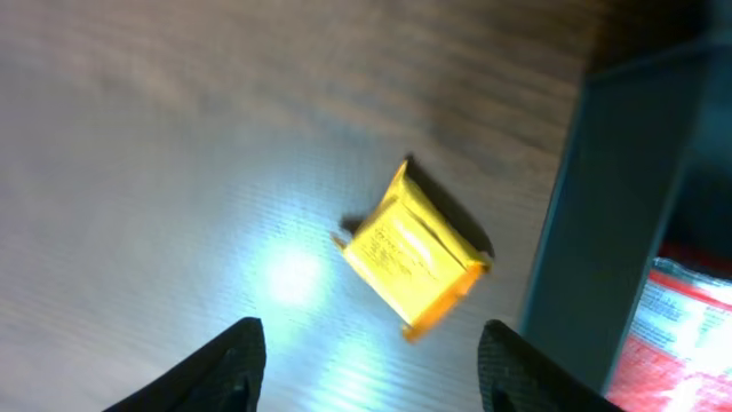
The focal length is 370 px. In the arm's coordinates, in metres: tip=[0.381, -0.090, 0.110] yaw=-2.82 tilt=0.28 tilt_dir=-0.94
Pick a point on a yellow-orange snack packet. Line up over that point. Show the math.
Yellow-orange snack packet: pixel (418, 252)
Spot straight below the gripper: (382, 236)
Error right in the picture ≈ 0.018 m
Error up in the picture ≈ -0.007 m
Picture right, in the arm's axes = (cos(yaw), sin(yaw)) = (cos(-2.82), sin(-2.82)) = (-0.949, -0.316)
Picture up, in the arm's axes = (-sin(yaw), cos(yaw)) = (0.316, -0.949)
Move = error right × picture right + error up × picture up = 0.018 × (-0.949, -0.316) + (-0.007) × (0.316, -0.949) = (-0.019, 0.001) m
Goal = tip + move = (0.381, -0.090) + (-0.019, 0.001) = (0.362, -0.089) m
Length of the move = √((-0.019)² + 0.001²) = 0.019 m
Lined up to begin with (within 0.02 m)? 0.019 < 0.02, so yes
